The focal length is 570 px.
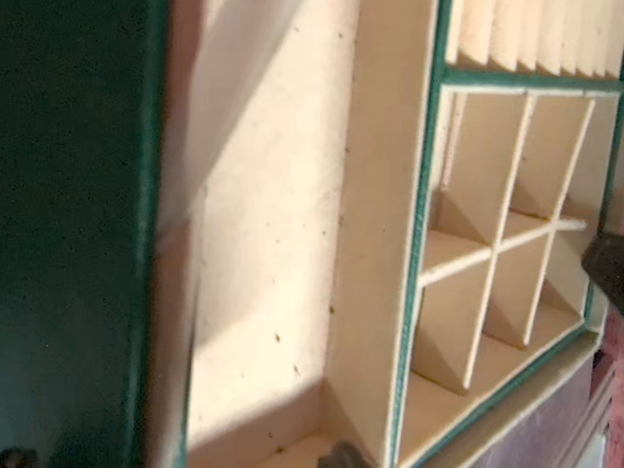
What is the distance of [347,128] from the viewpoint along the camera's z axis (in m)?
0.134

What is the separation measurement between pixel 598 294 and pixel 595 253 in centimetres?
1.8

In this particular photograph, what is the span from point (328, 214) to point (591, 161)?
5.58 inches

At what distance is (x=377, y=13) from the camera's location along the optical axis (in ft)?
0.411

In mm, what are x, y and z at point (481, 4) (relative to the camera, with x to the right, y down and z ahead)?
(40, -53, 147)

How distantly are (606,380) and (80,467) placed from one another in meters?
0.637

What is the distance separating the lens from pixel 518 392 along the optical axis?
0.206 m

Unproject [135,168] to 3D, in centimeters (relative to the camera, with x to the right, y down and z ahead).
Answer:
(-2.3, -0.8, 7.2)

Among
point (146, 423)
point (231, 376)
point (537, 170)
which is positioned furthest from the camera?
point (537, 170)

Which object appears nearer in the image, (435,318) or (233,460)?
(233,460)

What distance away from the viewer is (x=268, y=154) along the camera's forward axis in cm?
11.7

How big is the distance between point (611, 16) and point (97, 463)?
0.213 meters

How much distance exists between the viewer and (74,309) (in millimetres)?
84

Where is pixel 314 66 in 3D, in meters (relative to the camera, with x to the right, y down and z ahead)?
(0.000, -0.033, 0.121)

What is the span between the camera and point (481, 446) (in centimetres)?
17.9

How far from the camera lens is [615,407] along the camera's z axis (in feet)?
2.231

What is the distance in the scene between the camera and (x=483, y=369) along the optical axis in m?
0.197

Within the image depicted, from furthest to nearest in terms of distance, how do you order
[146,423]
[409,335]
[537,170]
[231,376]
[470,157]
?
1. [537,170]
2. [470,157]
3. [409,335]
4. [231,376]
5. [146,423]

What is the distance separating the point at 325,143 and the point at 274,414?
5.8 centimetres

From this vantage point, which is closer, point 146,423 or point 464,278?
point 146,423

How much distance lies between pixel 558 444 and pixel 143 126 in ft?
1.789

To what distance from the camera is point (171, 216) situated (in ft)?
0.243

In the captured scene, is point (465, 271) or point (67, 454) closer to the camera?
point (67, 454)
